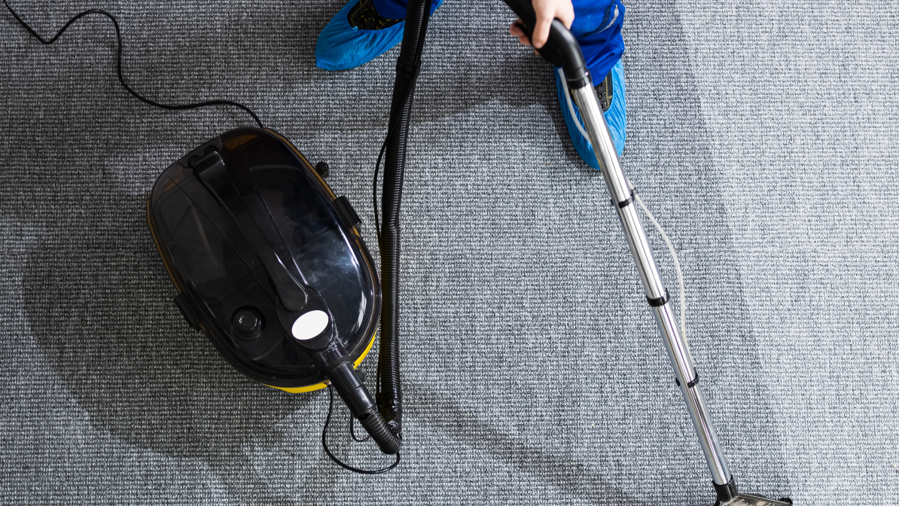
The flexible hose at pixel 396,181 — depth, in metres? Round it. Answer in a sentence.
The flexible hose at pixel 396,181 sits 1.6 m from the camera.
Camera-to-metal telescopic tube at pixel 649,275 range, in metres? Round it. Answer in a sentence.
Measured from the camera, the metal telescopic tube at pixel 649,275 is 1.4 m away.
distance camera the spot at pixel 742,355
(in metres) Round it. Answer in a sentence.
Looking through the camera, the spot at pixel 742,355 is about 1.8 m away.
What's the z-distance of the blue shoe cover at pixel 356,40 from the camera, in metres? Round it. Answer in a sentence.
Judging by eye, the blue shoe cover at pixel 356,40 is 1.8 m from the camera.
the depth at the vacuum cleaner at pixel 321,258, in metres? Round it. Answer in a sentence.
Measured from the camera, the vacuum cleaner at pixel 321,258 is 1.5 m away.
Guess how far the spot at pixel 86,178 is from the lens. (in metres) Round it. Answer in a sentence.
The camera sees the spot at pixel 86,178 at a depth of 1.8 m.
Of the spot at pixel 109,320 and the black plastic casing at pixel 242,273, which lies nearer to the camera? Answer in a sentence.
Between the black plastic casing at pixel 242,273 and the spot at pixel 109,320, the nearer to the camera turns out to be the black plastic casing at pixel 242,273.
